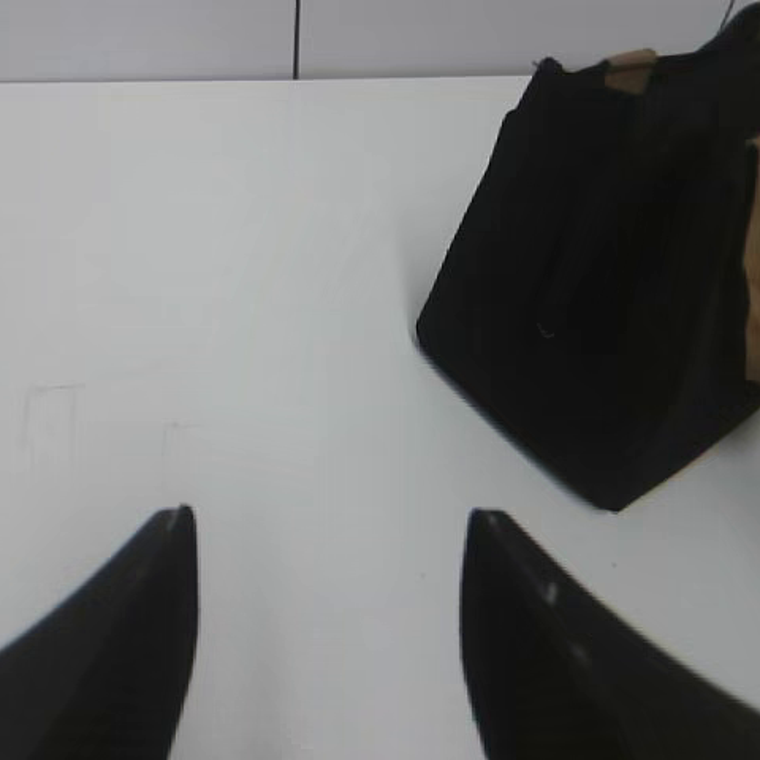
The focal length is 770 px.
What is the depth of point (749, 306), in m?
0.334
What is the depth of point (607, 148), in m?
0.320
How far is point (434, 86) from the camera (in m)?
0.707
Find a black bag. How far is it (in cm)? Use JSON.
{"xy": [621, 301], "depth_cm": 34.4}
